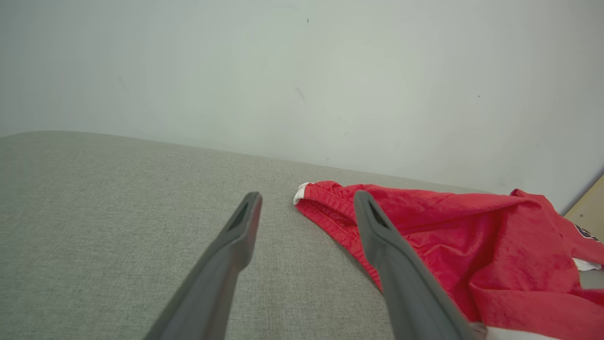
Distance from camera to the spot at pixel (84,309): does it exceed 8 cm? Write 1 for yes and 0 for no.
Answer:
1
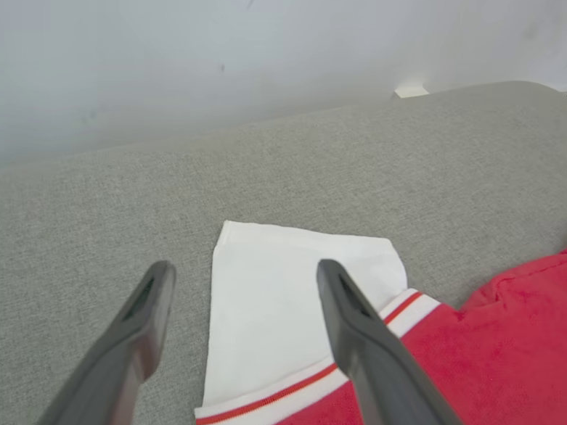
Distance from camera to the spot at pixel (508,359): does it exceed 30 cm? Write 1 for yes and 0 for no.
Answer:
0
